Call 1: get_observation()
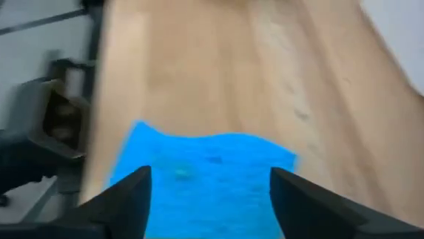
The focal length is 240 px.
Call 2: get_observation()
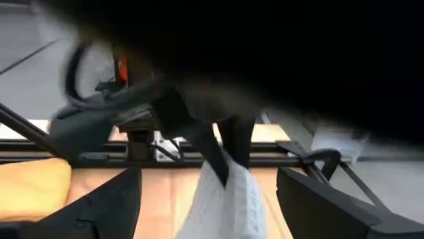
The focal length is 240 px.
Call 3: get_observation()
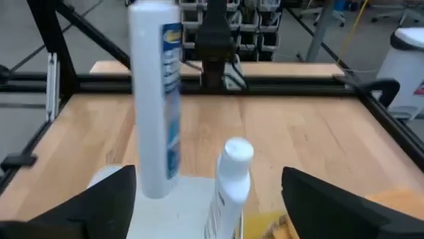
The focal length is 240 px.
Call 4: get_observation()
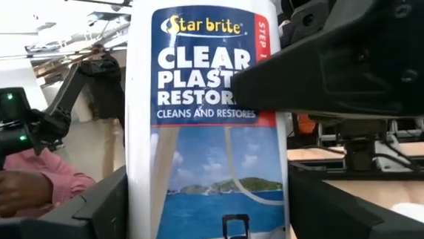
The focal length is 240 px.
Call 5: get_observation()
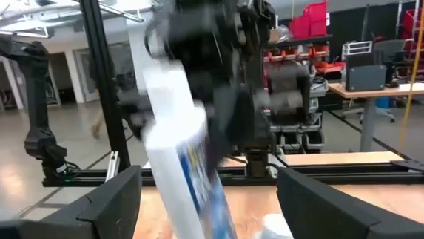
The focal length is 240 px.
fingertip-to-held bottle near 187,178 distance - 13 mm
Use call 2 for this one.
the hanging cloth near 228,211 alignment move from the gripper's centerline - Right: 13 mm / down: 36 mm
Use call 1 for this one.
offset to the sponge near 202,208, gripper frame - Left: 2 mm / down: 35 mm / forward: 24 mm
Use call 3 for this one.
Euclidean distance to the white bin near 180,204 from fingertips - 275 mm
